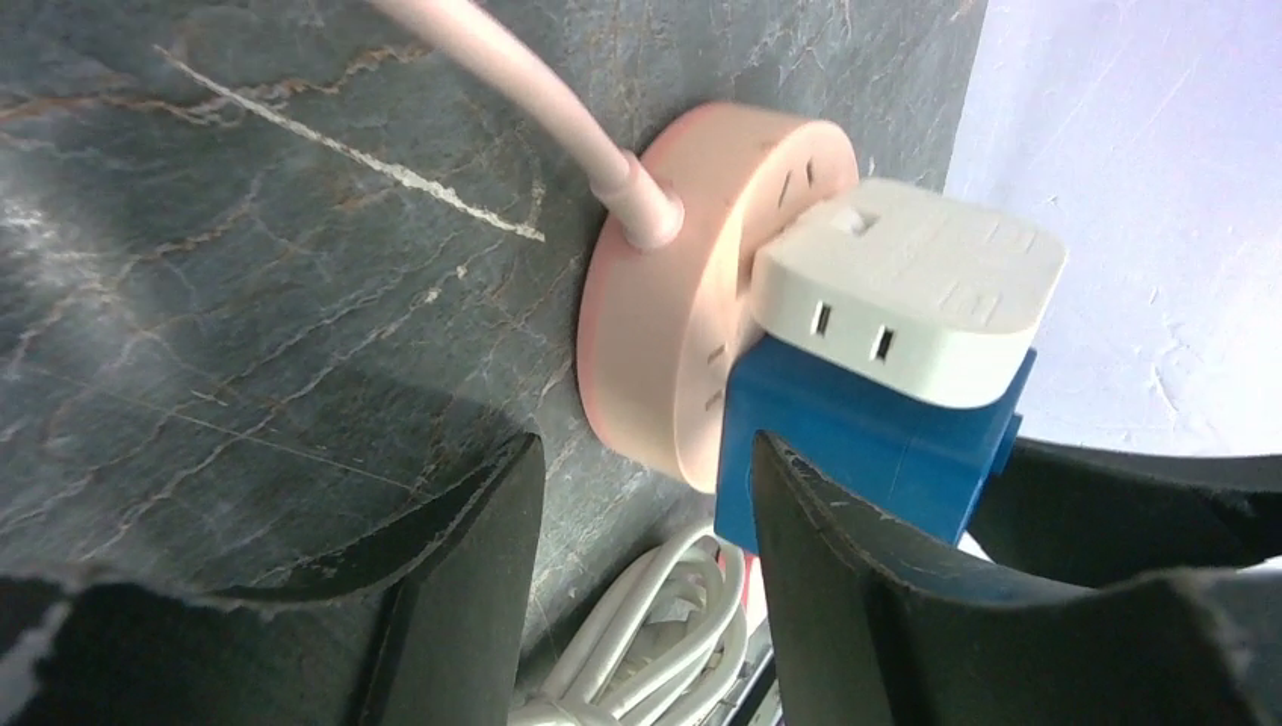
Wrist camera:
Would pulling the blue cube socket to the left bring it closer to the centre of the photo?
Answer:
yes
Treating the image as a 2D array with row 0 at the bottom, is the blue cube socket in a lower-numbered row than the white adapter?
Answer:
yes
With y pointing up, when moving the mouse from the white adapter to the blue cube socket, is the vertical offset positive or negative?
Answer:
negative
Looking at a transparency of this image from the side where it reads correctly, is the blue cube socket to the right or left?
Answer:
right
